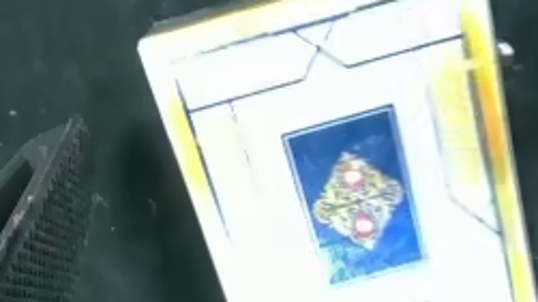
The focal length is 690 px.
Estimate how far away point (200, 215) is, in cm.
13.0
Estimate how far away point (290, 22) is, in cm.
12.1
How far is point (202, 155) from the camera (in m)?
0.13
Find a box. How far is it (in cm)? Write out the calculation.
Location: (329, 82)
Edge pixels: (209, 245), (513, 163)
Size in the image = √((513 - 209)² + (245 - 163)²) = 315 px
Actual size ≈ 6.1 cm
Distance from the camera = focal length · actual size / size in the image = 690 · 6.1 / 315 = 13.4 cm
